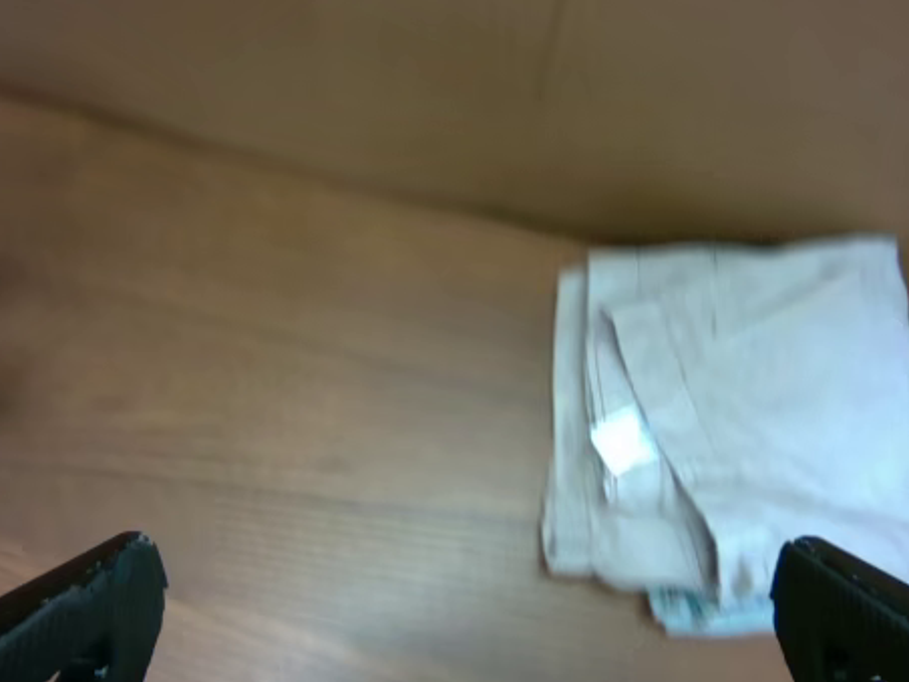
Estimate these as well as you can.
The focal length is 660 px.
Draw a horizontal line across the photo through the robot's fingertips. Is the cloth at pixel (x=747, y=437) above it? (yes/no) yes
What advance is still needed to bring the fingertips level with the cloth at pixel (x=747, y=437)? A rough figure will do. 12 in
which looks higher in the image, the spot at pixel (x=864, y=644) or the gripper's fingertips the gripper's fingertips
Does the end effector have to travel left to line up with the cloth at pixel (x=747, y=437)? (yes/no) no
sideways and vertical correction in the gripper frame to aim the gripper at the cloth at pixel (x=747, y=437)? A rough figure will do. right 8 in; down 7 in
